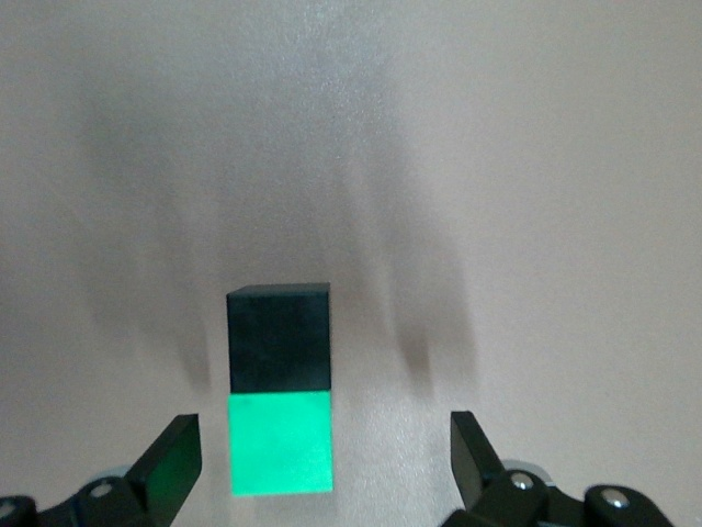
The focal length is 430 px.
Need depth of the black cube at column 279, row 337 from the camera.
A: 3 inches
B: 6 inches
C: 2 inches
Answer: B: 6 inches
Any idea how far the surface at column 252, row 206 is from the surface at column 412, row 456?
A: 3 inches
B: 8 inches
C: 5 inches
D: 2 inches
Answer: C: 5 inches
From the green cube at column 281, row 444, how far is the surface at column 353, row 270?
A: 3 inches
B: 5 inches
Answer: A: 3 inches
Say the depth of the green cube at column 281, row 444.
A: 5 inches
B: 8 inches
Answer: A: 5 inches
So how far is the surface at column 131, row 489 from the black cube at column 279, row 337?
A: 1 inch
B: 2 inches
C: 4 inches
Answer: B: 2 inches
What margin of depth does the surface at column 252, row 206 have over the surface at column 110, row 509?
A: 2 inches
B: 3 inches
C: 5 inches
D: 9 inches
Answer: B: 3 inches
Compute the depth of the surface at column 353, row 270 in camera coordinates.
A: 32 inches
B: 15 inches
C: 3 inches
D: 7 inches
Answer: D: 7 inches
